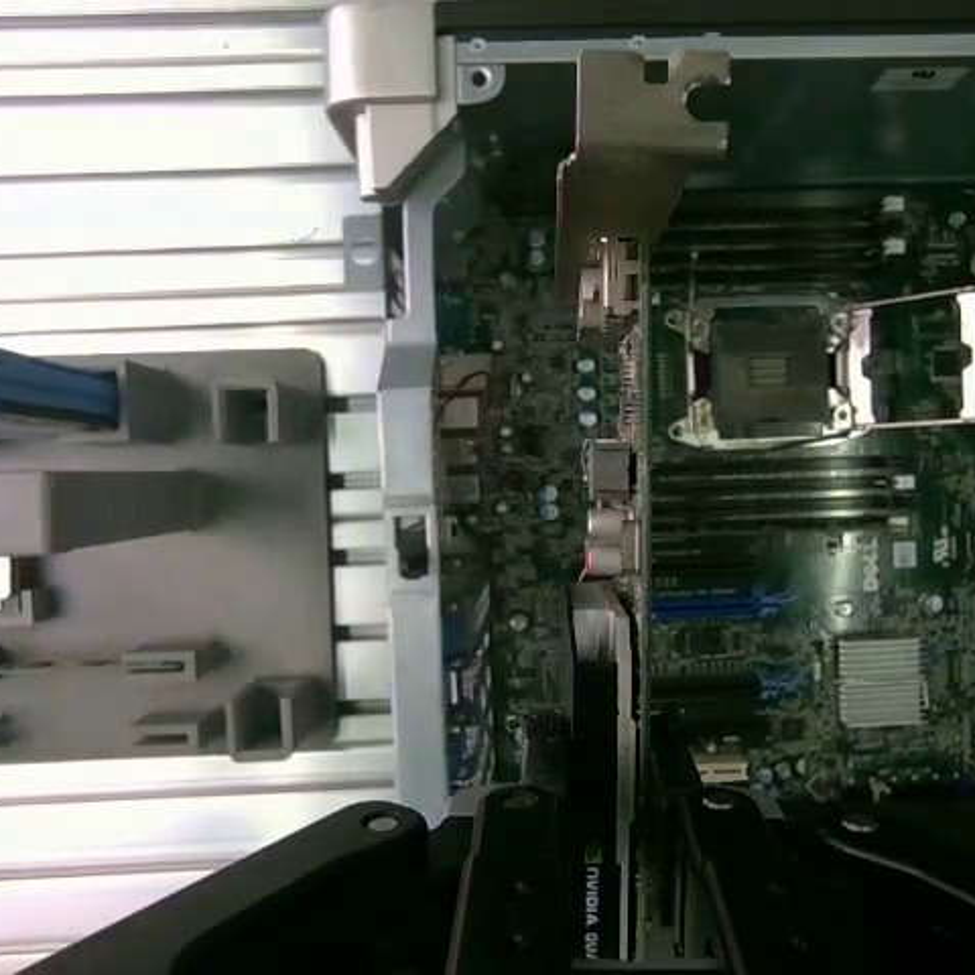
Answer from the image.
The real-world width of the silver heatsink located at <880, 671> is close to 0.043 metres.
The estimated depth of the silver heatsink located at <880, 671> from the camera is 0.402 metres.
